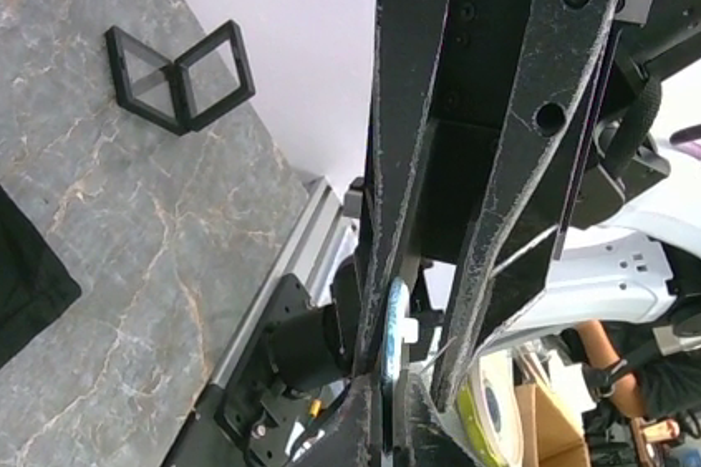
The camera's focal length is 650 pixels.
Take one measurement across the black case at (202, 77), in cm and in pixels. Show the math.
Real size ≈ 10.4 cm
Opposite edges: (112, 83), (251, 75)
Size in pixels = √((251 − 112)² + (83 − 75)²) = 139 px
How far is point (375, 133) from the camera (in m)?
0.18
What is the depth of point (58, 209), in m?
0.40
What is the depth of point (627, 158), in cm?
30.7
